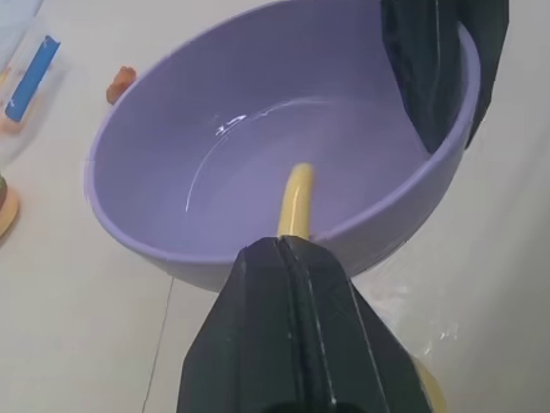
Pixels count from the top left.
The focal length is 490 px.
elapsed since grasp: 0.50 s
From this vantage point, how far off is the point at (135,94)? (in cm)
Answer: 19.2 centimeters
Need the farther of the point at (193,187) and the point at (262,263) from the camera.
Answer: the point at (193,187)
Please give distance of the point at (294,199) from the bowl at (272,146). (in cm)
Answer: 9.0 centimeters
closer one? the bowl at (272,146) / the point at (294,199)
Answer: the point at (294,199)
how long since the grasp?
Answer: It's been 0.50 s since the grasp.
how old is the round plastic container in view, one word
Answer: Unknown
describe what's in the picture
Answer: A purple bowl is tilted over a pale tiled surface, with dark gripper fingers at its rim, a yellow stick-like piece in front, and a few small items off to the left.
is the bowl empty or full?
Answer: It looks empty, apart from the gripper parts and the yellow piece reaching over its rim.
